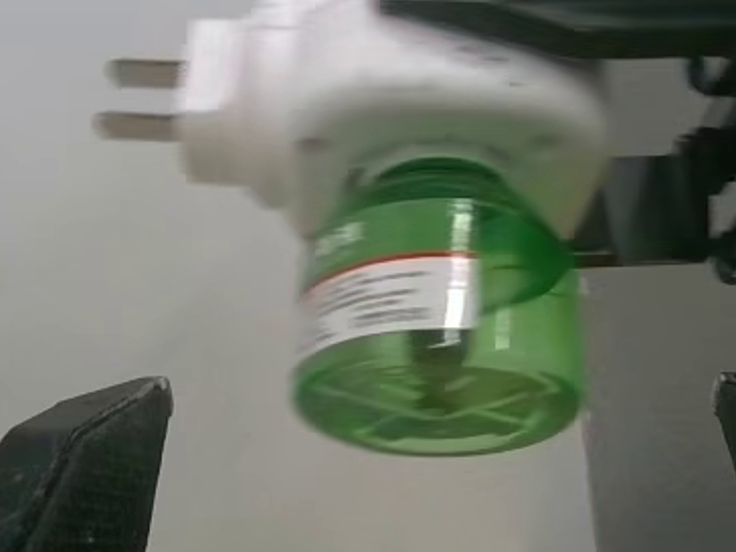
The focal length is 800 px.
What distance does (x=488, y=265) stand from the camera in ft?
0.360

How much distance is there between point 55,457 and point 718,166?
0.135m

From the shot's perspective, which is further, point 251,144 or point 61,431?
point 251,144

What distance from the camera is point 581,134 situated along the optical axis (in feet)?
0.371

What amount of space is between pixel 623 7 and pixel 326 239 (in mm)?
54

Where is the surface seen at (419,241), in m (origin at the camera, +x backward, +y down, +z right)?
(-0.110, -0.005, 0.007)

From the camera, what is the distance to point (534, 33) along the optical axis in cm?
11.0

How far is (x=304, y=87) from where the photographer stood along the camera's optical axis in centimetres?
11.4

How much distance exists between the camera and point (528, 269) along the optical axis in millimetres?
113

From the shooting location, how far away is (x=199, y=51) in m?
0.126

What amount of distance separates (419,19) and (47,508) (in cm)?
7.6

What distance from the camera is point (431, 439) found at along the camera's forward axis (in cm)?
12.9

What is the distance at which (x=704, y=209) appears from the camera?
16.3 centimetres

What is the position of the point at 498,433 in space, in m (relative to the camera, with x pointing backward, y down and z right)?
(-0.126, 0.025, 0.021)

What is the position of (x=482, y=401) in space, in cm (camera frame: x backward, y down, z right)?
(-11.7, 1.9, 1.7)

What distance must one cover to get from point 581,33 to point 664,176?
0.065 m

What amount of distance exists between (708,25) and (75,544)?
10.6 cm

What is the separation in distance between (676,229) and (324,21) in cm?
8.9

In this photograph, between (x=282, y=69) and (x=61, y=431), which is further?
(x=282, y=69)

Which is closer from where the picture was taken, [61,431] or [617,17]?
[61,431]

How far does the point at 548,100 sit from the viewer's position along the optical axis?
4.34 inches
